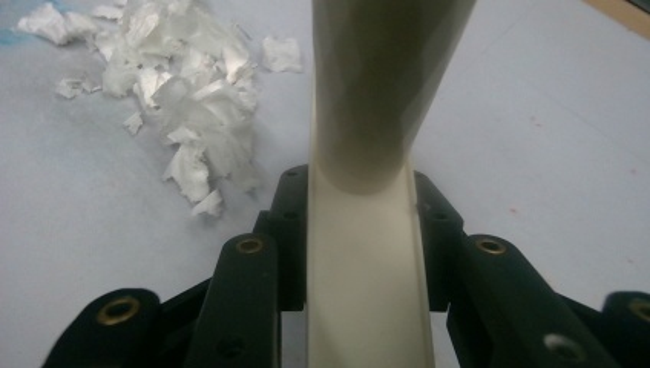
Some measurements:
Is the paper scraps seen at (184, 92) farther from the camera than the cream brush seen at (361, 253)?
yes
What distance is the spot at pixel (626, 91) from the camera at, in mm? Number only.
272
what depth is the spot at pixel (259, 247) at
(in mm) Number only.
72
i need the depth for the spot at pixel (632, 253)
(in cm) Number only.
20.2
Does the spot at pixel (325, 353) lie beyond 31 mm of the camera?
yes
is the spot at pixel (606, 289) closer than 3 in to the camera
no
